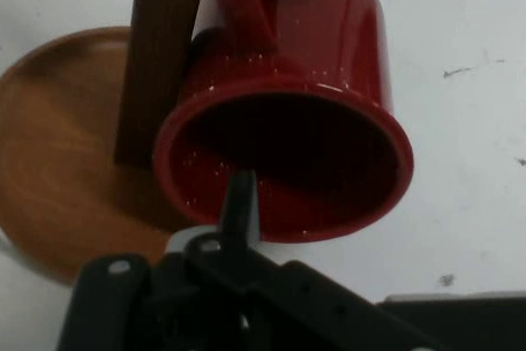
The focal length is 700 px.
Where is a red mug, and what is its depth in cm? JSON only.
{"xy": [329, 140], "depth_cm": 32.6}
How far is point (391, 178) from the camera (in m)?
0.27
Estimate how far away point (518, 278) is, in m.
0.36
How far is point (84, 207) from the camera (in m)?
0.31
